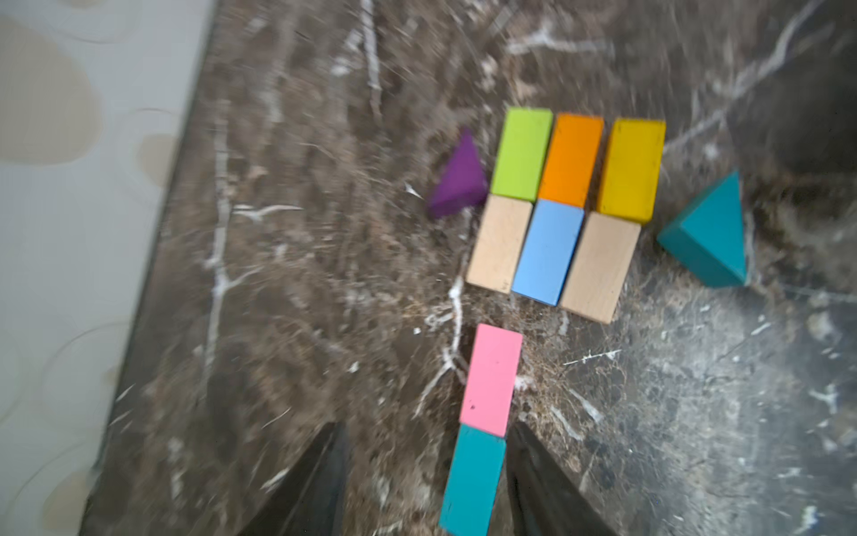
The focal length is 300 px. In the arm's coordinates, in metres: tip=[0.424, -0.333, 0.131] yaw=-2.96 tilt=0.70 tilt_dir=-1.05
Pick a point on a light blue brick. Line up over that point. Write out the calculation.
Light blue brick: at (548, 253)
Where the gripper would land: (468, 380)
Offset right in the picture ~ 0.055 m
Offset up in the picture ~ 0.075 m
Picture right, in the arm's axes = (cos(yaw), sin(yaw)) = (cos(-2.96), sin(-2.96)) = (-0.984, -0.181)
Picture up, in the arm's axes = (-sin(yaw), cos(yaw)) = (0.181, -0.984)
Move = offset right * picture right + offset up * picture up = 0.055 * (-0.984, -0.181) + 0.075 * (0.181, -0.984) = (-0.041, -0.084) m
Target = tip + move = (0.424, -0.333) + (-0.041, -0.084) = (0.383, -0.417) m
Length of the move = sqrt((-0.041)**2 + (-0.084)**2) = 0.093 m
Lined up to begin with (within 0.02 m)? 0.093 >= 0.02, so no
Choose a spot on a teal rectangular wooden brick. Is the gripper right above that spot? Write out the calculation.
Teal rectangular wooden brick: at (471, 479)
Where the gripper would land: (468, 380)
Offset right in the picture ~ -0.001 m
Offset up in the picture ~ -0.056 m
Picture right, in the arm's axes = (cos(yaw), sin(yaw)) = (cos(-2.96), sin(-2.96)) = (-0.984, -0.181)
Picture up, in the arm's axes = (-sin(yaw), cos(yaw)) = (0.181, -0.984)
Move = offset right * picture right + offset up * picture up = -0.001 * (-0.984, -0.181) + (-0.056) * (0.181, -0.984) = (-0.009, 0.055) m
Target = tip + move = (0.424, -0.333) + (-0.009, 0.055) = (0.415, -0.278) m
Length of the move = sqrt((-0.009)**2 + 0.055**2) = 0.056 m
Lined up (within 0.02 m)? 0.056 >= 0.02, so no
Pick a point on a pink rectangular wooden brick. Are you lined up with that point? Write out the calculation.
Pink rectangular wooden brick: at (493, 379)
Where the gripper would land: (468, 380)
Offset right in the picture ~ 0.015 m
Offset up in the picture ~ 0.001 m
Picture right, in the arm's axes = (cos(yaw), sin(yaw)) = (cos(-2.96), sin(-2.96)) = (-0.984, -0.181)
Picture up, in the arm's axes = (-sin(yaw), cos(yaw)) = (0.181, -0.984)
Move = offset right * picture right + offset up * picture up = 0.015 * (-0.984, -0.181) + 0.001 * (0.181, -0.984) = (-0.015, -0.004) m
Target = tip + move = (0.424, -0.333) + (-0.015, -0.004) = (0.409, -0.337) m
Length of the move = sqrt((-0.015)**2 + (-0.004)**2) = 0.016 m
Lined up (within 0.02 m)? 0.016 < 0.02, so yes
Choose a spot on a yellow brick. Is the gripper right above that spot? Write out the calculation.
Yellow brick: at (632, 169)
Where the gripper would land: (468, 380)
Offset right in the picture ~ 0.108 m
Offset up in the picture ~ 0.123 m
Picture right, in the arm's axes = (cos(yaw), sin(yaw)) = (cos(-2.96), sin(-2.96)) = (-0.984, -0.181)
Picture up, in the arm's axes = (-sin(yaw), cos(yaw)) = (0.181, -0.984)
Move = offset right * picture right + offset up * picture up = 0.108 * (-0.984, -0.181) + 0.123 * (0.181, -0.984) = (-0.084, -0.141) m
Target = tip + move = (0.424, -0.333) + (-0.084, -0.141) = (0.340, -0.474) m
Length of the move = sqrt((-0.084)**2 + (-0.141)**2) = 0.164 m
Lined up (within 0.02 m)? 0.164 >= 0.02, so no
